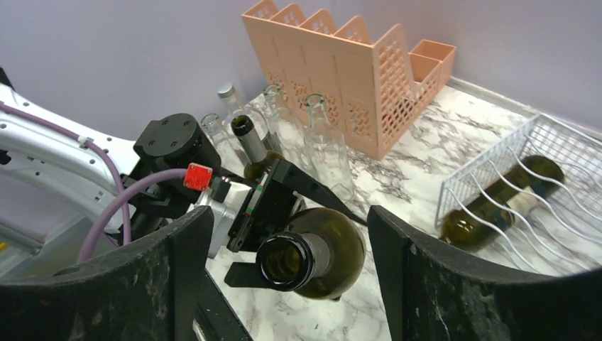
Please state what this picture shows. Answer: The picture shows a robotic arm gripping a dark green bottle above a table that holds other bottles and storage holders.
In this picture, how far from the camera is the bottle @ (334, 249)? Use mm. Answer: Close to 219 millimetres.
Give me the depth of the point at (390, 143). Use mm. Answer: About 670 millimetres from the camera.
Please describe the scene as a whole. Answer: A robotic arm with a black gripper and purple cabling holds a dark green bottle over a pale tabletop. Several clear bottles stand behind it near a peach-coloured perforated organiser, and a white wire rack on the right holds another dark green bottle lying on its side. Dark gripper fingers are visible in the foreground against a plain grey wall in the background.
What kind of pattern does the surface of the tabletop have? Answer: Grey marble-like veining
